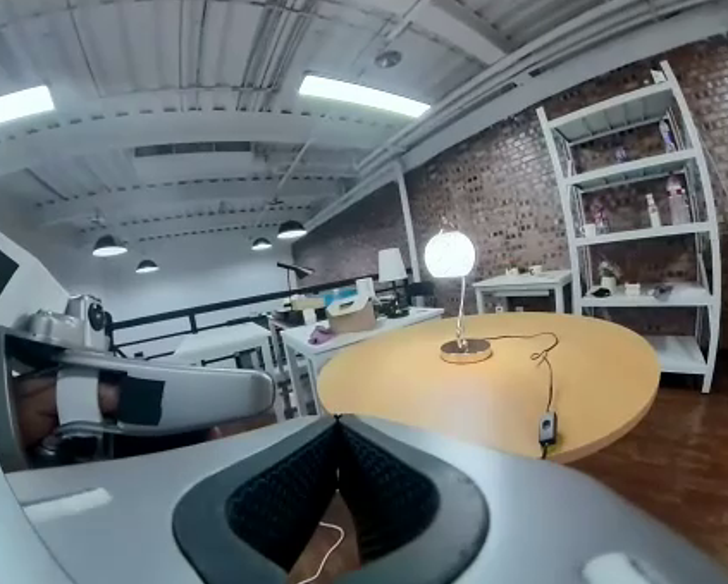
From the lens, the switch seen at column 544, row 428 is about 0.34 meters away.
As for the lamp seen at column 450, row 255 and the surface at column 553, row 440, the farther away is the lamp seen at column 450, row 255.
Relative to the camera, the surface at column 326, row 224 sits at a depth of 5.66 meters.
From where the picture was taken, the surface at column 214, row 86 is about 1.75 meters away.
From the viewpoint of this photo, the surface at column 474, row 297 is 3.07 meters away.
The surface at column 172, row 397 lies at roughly 0.09 meters from the camera.
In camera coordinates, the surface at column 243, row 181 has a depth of 3.95 meters.
